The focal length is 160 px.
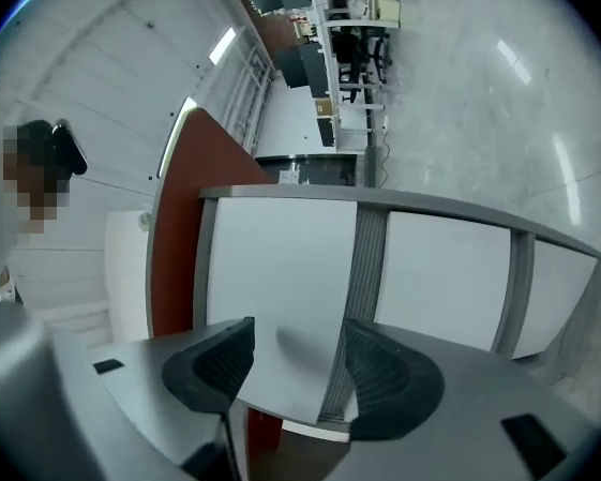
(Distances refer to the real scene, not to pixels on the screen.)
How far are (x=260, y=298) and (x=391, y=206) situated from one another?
4.83 inches

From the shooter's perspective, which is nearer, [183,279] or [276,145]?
[183,279]

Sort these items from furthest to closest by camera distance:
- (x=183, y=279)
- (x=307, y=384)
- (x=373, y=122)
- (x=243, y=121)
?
1. (x=243, y=121)
2. (x=373, y=122)
3. (x=183, y=279)
4. (x=307, y=384)

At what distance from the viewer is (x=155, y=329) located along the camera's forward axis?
10.5cm

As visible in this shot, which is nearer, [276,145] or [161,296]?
[161,296]

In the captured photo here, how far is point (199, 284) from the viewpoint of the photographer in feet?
0.475

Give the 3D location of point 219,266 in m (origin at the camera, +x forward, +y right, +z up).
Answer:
(0.132, -0.071, -0.023)

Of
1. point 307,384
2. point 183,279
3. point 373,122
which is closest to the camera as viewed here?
point 307,384

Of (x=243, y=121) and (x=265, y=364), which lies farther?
(x=243, y=121)

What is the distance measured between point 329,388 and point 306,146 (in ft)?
13.109

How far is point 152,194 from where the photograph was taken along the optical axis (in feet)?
5.416

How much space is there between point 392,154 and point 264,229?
2195 millimetres

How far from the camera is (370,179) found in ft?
9.227

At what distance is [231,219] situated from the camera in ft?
0.432

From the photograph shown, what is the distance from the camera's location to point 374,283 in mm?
114

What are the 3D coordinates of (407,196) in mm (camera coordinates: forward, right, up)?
(109, 81, 33)

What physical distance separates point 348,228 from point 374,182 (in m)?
3.162

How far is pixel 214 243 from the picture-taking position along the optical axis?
13.5 centimetres

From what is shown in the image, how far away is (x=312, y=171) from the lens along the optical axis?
3.410m

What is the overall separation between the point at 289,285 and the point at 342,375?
0.279 feet

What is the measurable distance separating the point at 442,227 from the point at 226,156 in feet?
0.784

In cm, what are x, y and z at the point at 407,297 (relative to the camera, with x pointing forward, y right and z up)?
(10.7, 8.1, -4.3)

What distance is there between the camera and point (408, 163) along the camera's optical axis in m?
1.235
